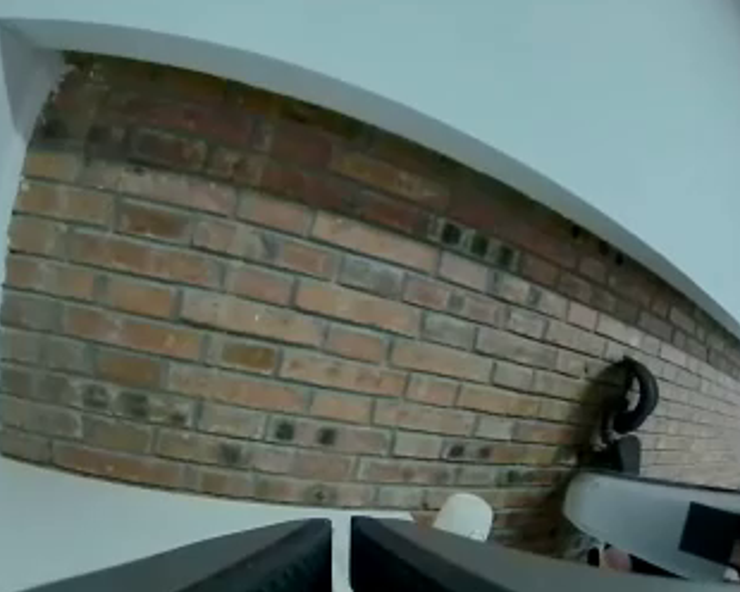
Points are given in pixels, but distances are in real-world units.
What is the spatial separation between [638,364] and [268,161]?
104.3 centimetres

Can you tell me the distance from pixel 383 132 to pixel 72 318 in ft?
2.087

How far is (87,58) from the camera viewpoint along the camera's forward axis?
0.470 metres

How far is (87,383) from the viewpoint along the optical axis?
1.637ft

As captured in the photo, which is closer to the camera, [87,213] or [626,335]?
[87,213]

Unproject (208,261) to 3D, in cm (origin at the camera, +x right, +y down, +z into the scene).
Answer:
(-26.5, -6.2, 56.7)

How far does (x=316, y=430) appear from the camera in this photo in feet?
2.115

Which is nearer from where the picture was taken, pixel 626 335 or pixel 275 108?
pixel 275 108

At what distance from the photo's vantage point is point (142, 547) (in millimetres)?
400

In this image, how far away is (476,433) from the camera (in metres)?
0.776

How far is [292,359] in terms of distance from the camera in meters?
0.624

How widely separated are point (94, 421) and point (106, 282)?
0.808 feet

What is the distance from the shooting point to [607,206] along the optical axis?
649 millimetres

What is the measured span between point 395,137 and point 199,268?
0.426 metres

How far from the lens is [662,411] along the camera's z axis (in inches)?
42.57

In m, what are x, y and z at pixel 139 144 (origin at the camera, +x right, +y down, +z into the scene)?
(-0.371, -0.261, 0.517)

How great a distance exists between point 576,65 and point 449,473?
886 millimetres

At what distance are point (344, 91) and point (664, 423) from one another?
1.488 meters

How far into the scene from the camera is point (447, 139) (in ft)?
1.883

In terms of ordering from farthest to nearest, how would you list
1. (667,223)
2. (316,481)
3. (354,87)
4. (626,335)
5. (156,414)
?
1. (626,335)
2. (667,223)
3. (316,481)
4. (156,414)
5. (354,87)

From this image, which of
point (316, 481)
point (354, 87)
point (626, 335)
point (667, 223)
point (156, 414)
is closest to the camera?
point (354, 87)

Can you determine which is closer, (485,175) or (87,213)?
(87,213)

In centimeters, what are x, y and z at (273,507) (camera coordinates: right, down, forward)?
(-18.6, 40.9, 61.1)
